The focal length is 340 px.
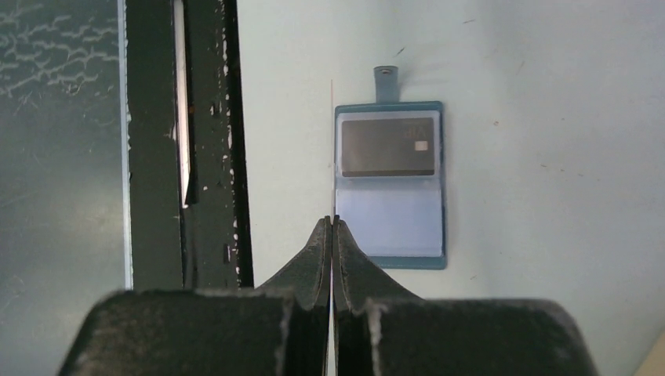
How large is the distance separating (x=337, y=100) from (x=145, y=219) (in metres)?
0.238

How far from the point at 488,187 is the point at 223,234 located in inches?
10.34

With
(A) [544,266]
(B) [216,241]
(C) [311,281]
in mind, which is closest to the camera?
(C) [311,281]

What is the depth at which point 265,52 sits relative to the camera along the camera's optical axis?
35.9 centimetres

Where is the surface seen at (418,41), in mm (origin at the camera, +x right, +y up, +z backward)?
(82, 145, -333)

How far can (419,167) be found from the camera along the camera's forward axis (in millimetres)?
311

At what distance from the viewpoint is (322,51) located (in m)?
0.348

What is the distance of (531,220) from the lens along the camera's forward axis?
0.993ft

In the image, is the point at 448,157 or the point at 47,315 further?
the point at 47,315

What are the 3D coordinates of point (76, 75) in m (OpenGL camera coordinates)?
(-0.301, 0.131, -0.388)

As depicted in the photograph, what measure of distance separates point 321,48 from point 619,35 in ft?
0.906

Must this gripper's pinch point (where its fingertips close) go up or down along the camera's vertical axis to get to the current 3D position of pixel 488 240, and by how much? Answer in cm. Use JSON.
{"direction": "down", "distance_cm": 3.1}

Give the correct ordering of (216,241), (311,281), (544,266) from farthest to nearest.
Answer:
(216,241), (544,266), (311,281)

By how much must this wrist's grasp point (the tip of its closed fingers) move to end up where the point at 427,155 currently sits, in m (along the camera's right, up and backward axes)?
(0.086, 0.047, -0.161)

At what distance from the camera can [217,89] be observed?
361 mm

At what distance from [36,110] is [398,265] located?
0.448m

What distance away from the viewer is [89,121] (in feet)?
1.245

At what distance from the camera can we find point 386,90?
328mm

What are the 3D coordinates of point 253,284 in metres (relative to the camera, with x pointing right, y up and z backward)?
(-0.082, -0.097, -0.339)

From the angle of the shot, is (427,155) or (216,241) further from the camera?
(216,241)

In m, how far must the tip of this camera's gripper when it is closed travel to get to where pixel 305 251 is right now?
0.045

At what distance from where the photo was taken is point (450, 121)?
322 mm

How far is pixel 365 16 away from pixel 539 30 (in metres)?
0.166

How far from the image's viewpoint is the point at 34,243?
377mm

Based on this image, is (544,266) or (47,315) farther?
(47,315)

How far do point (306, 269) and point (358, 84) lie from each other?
0.918 ft

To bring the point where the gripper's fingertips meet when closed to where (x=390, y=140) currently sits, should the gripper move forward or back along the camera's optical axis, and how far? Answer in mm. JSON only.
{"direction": "forward", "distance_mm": 167}
